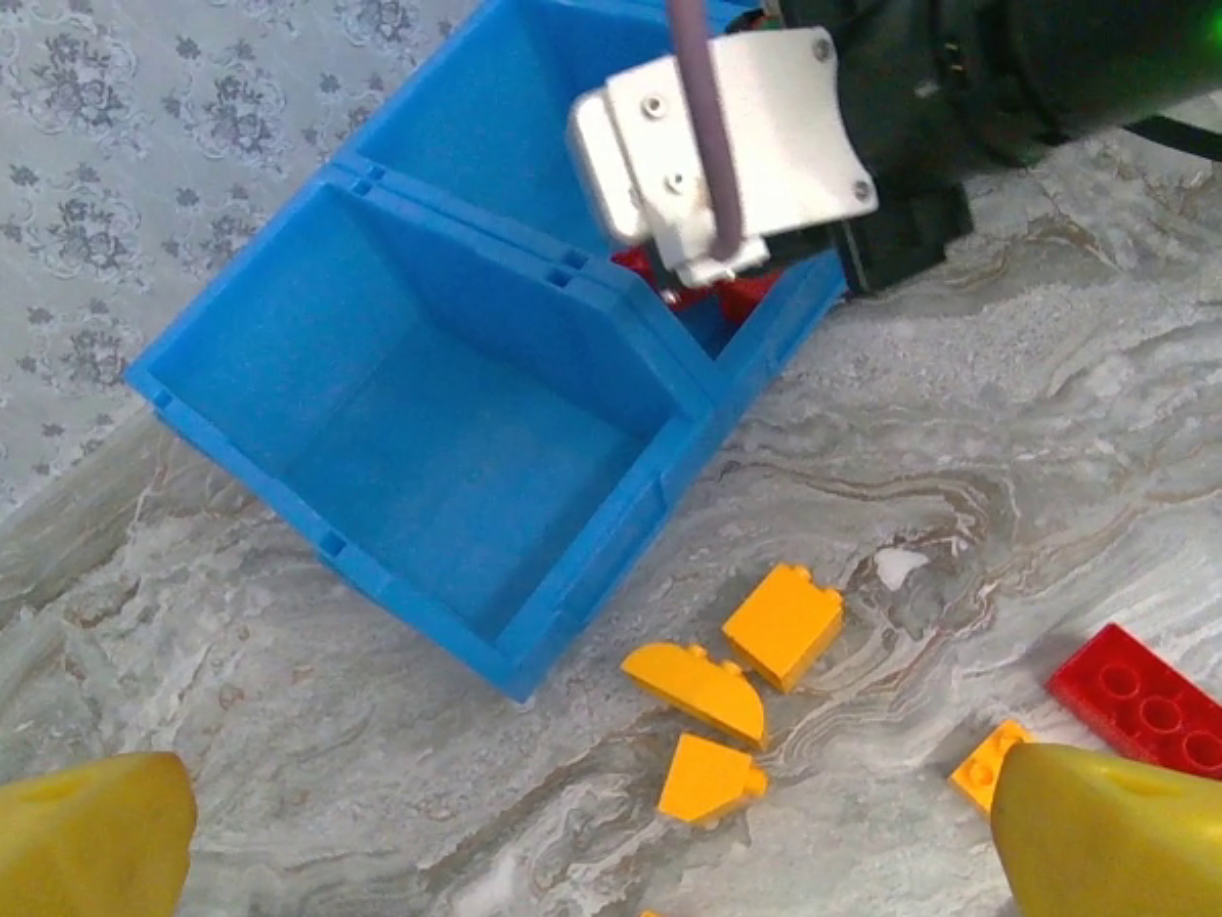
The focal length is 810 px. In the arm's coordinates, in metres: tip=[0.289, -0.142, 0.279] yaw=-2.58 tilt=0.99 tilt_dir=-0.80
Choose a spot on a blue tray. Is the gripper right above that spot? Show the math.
Blue tray: at (432, 441)
Where the gripper would land: (785, 900)
Gap right in the image ≈ -0.167 m
Gap up in the image ≈ 0.234 m
Image right, in the arm's axes = (cos(yaw), sin(yaw)) = (cos(-2.58), sin(-2.58)) = (-0.846, -0.533)
Image up, in the arm's axes = (-sin(yaw), cos(yaw)) = (0.533, -0.846)
Move = gap right × image right + gap up × image up = -0.167 × (-0.846, -0.533) + 0.234 × (0.533, -0.846) = (0.266, -0.109) m
Goal = tip + move = (0.289, -0.142) + (0.266, -0.109) = (0.555, -0.251) m
Length of the move = √(0.266² + (-0.109)²) = 0.287 m
Lined up (within 0.02 m)? 0.287 ≥ 0.02, so no
